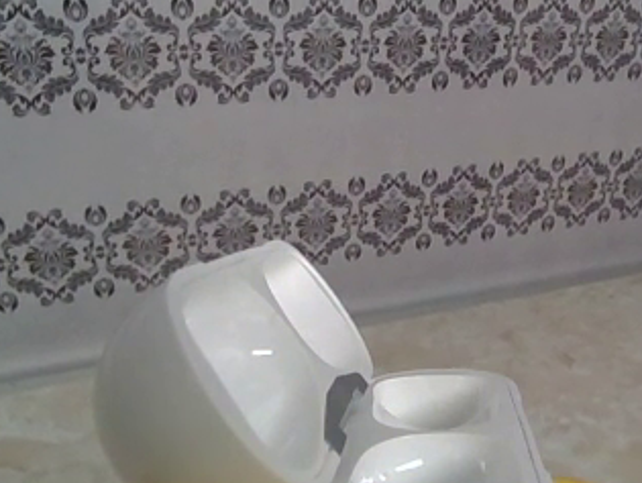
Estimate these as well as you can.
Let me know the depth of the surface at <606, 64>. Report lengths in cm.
Around 61.1 cm
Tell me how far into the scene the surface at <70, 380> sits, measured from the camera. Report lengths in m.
Around 0.555 m
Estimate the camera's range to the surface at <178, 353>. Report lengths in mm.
Around 72 mm
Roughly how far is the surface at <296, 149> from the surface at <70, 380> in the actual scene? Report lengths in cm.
Around 21.3 cm
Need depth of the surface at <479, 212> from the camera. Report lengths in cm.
Around 64.1 cm
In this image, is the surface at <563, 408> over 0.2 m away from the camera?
Yep
